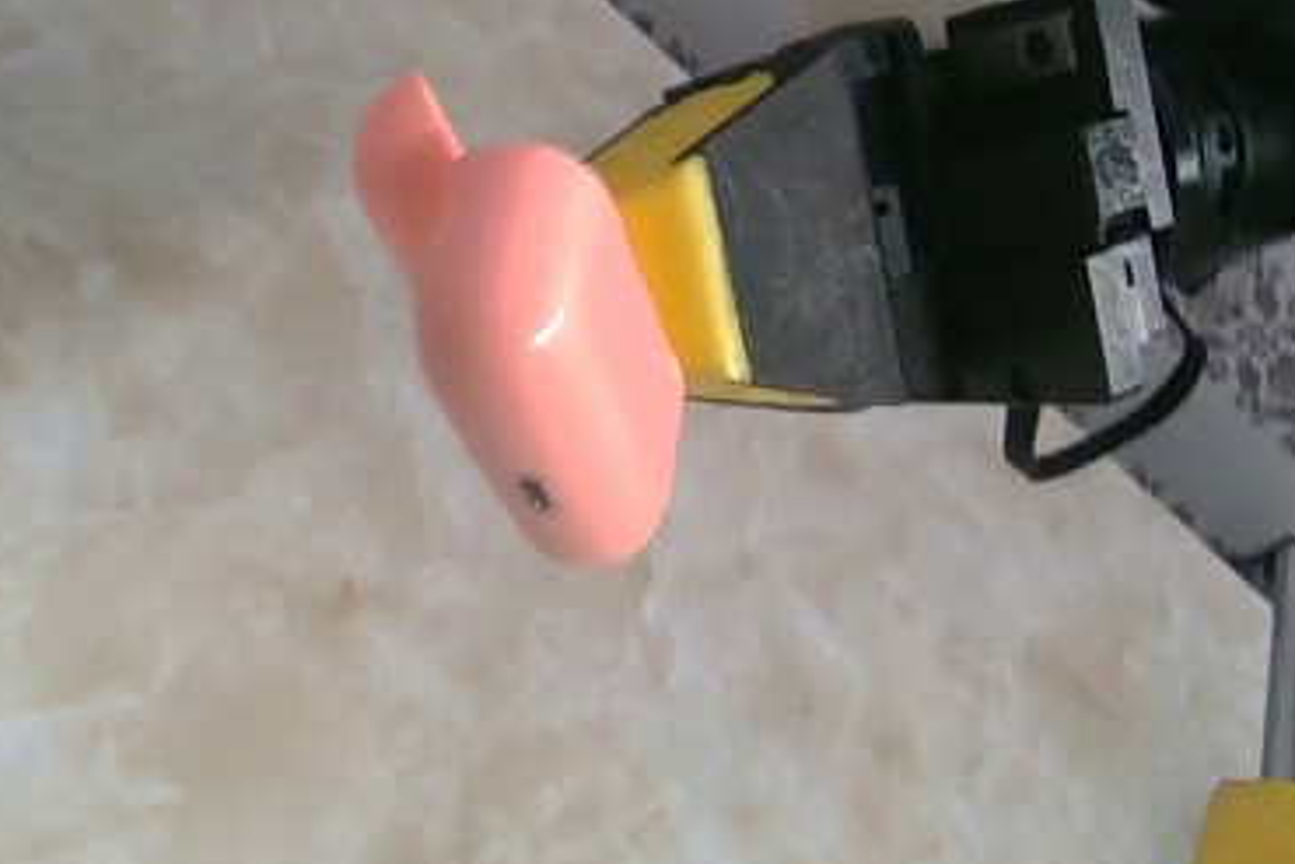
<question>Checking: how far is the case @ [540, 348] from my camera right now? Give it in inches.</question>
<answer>6.1 in</answer>
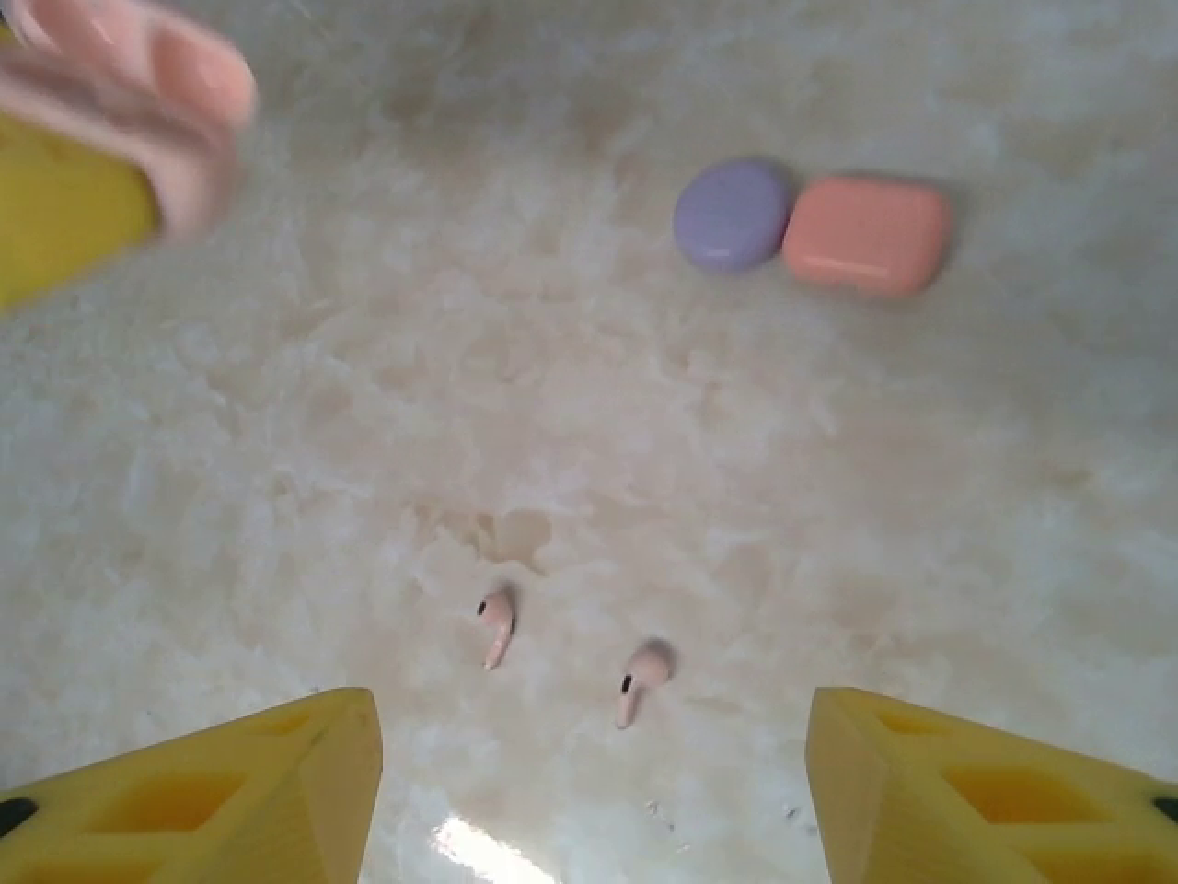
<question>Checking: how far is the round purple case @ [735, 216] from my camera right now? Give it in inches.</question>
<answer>11.9 in</answer>
